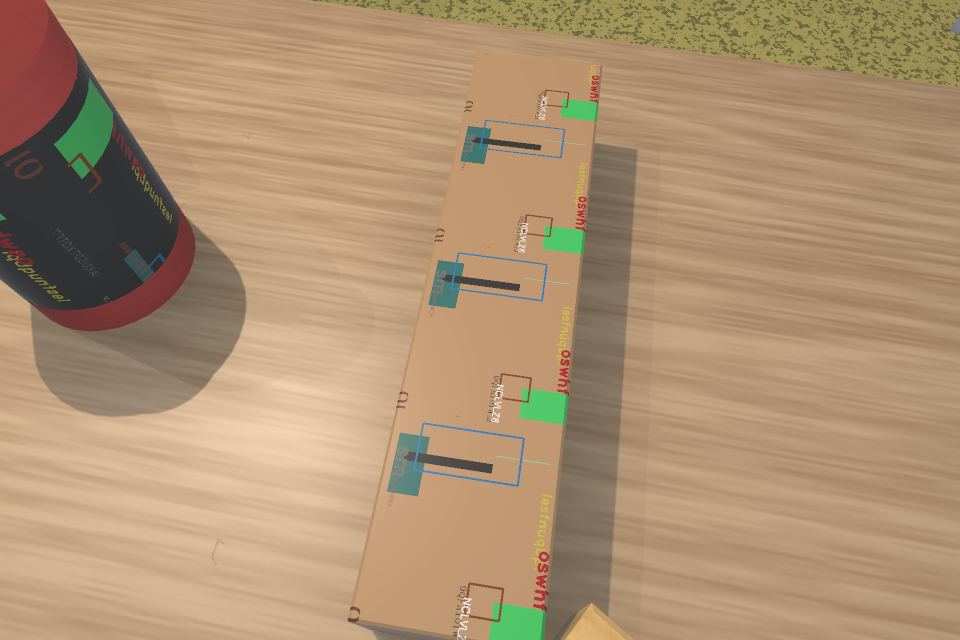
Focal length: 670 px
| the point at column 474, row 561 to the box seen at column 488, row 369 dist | 0.049 m |
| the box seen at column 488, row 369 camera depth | 0.179 m |
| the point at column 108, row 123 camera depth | 0.187 m |
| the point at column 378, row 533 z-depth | 0.159 m |
